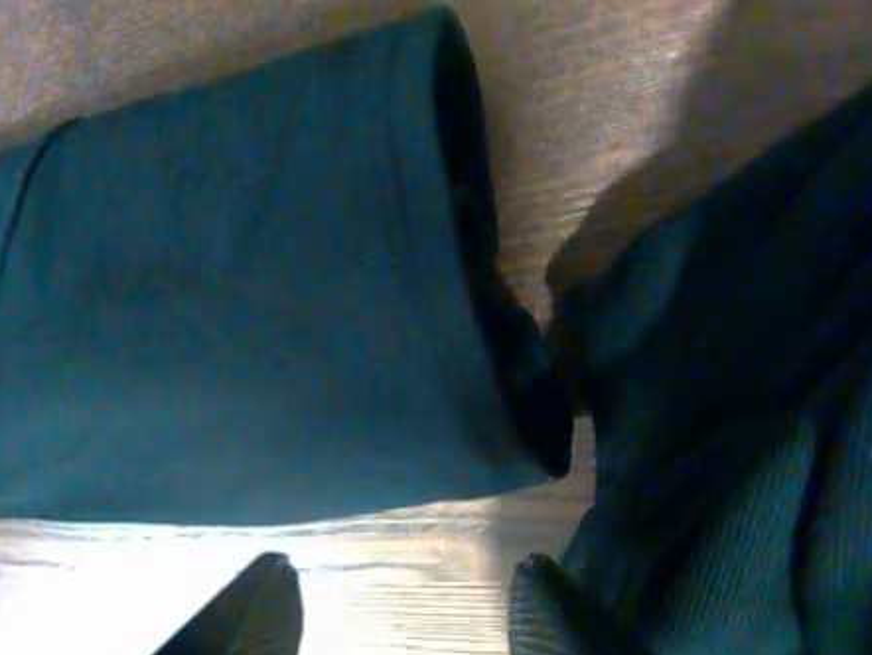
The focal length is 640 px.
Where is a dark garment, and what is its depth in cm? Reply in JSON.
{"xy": [172, 322], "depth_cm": 13.0}
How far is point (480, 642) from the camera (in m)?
0.148
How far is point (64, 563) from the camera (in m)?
0.193
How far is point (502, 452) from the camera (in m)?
0.115
